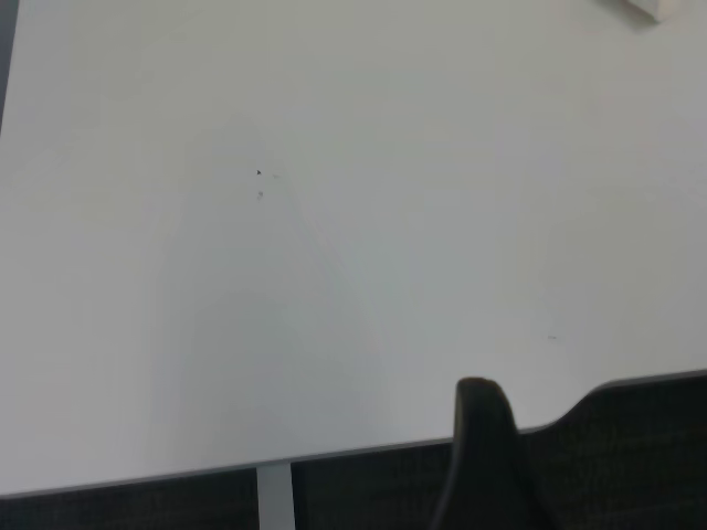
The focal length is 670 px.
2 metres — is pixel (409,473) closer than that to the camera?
yes
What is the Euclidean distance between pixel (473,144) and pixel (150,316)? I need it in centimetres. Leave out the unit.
30.0
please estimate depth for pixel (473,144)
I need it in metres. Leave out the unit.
0.579
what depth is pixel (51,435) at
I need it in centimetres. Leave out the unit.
48.6
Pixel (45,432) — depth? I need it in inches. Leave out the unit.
19.2
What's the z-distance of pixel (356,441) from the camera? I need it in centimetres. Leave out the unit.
47.7
